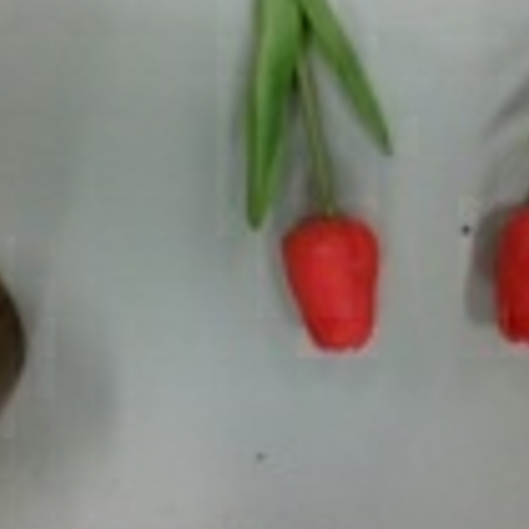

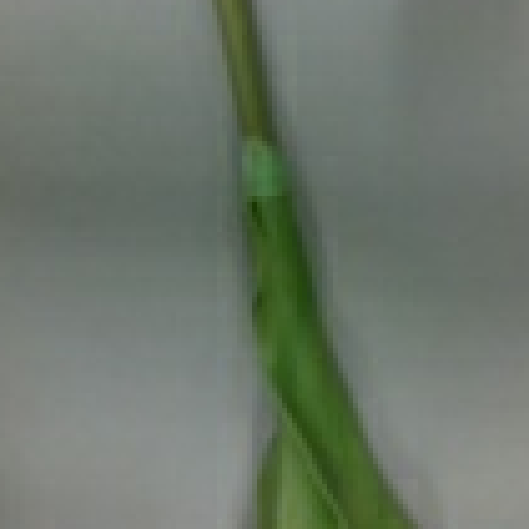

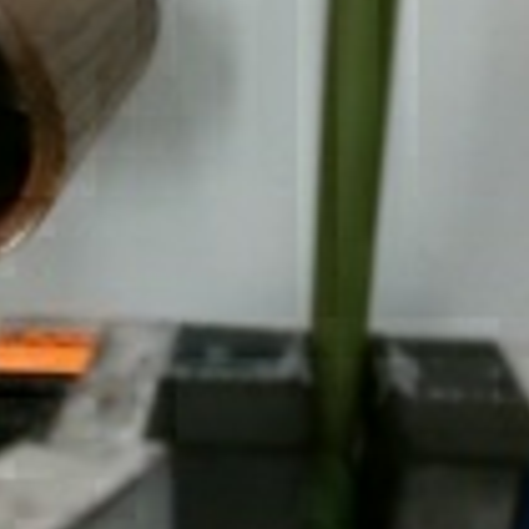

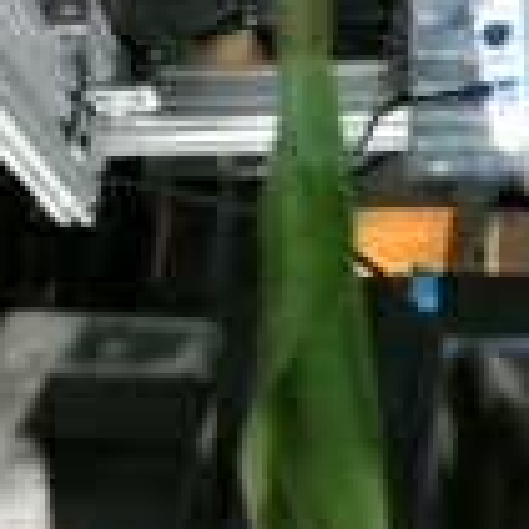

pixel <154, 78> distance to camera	24.9 inches
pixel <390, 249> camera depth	90.8 inches
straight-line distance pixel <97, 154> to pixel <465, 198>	70.7 inches
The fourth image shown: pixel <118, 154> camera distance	26.1 inches
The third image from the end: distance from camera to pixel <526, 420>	5.5 inches
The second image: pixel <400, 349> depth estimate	5.3 inches
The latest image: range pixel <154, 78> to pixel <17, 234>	60.9 inches
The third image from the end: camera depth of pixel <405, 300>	5.2 inches
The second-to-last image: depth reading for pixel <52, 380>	15.9 inches
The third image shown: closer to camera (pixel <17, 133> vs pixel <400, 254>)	Pixel <17, 133>
